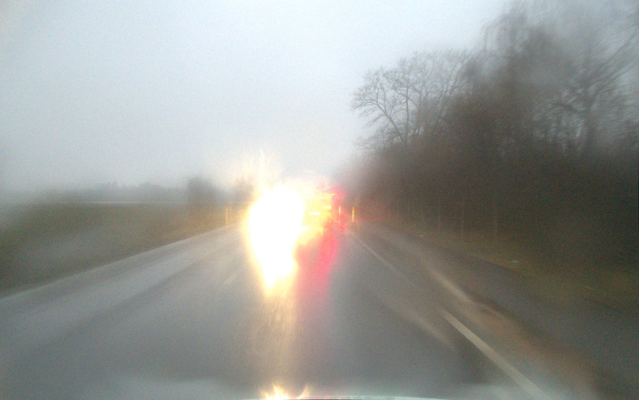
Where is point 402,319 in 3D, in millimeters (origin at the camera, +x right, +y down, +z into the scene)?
(1021, 1533, 7044)

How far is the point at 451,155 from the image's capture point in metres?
25.7

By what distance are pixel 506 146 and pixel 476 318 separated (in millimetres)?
12479

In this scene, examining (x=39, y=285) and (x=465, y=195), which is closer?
(x=39, y=285)

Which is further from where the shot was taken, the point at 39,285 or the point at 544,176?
the point at 544,176

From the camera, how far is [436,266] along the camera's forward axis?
13.2 metres

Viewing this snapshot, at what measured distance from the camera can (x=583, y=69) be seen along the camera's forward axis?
715 inches

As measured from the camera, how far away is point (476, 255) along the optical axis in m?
17.6

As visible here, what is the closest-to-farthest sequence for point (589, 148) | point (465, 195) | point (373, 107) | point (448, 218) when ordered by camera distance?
point (589, 148) → point (465, 195) → point (448, 218) → point (373, 107)

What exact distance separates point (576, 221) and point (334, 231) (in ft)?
35.2

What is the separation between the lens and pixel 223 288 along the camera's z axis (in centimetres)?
909

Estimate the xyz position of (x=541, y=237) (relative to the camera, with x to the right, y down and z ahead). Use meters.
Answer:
(8.25, 1.49, 20.45)

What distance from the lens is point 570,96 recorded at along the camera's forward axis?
58.7ft

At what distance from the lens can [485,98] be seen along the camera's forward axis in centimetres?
1909

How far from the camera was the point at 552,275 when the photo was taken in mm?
12565

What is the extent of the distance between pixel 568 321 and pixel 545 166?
9.73 metres

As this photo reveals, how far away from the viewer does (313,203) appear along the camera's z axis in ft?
78.2

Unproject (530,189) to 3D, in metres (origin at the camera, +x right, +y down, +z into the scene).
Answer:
(6.85, -0.24, 17.91)

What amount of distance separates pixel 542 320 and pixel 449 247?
12.9m

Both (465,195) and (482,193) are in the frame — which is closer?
(482,193)

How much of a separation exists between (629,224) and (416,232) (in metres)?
14.5

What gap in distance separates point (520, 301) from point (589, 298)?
5.02ft

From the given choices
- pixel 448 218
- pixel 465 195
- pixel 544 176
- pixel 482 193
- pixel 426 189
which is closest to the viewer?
pixel 544 176
